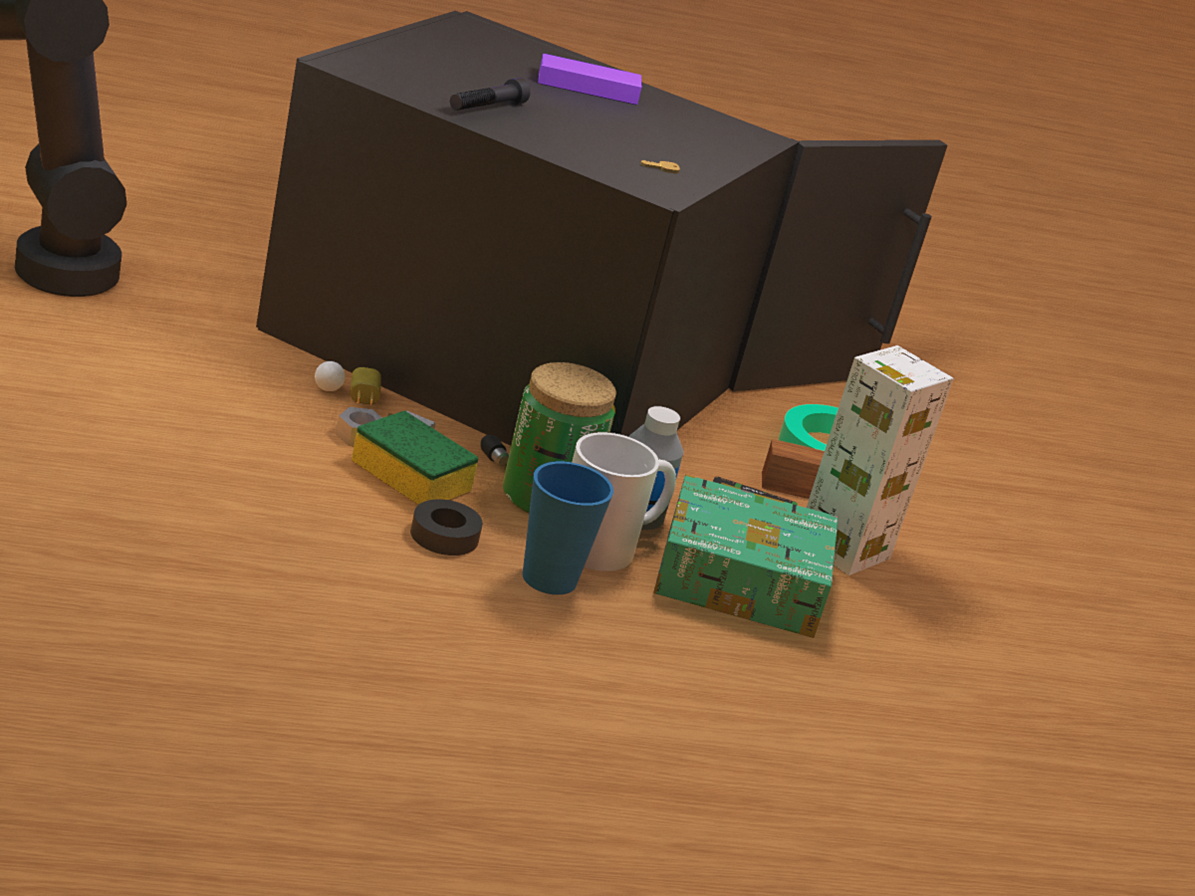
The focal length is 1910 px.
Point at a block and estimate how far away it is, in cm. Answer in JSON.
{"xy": [590, 79], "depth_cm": 190.3}
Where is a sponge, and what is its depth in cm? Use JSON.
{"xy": [414, 458], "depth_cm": 171.3}
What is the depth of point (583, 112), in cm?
185.9
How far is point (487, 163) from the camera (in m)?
1.752
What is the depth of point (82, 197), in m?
1.870
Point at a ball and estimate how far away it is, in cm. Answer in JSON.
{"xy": [330, 376], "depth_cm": 184.6}
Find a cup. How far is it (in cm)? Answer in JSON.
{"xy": [563, 524], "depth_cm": 159.6}
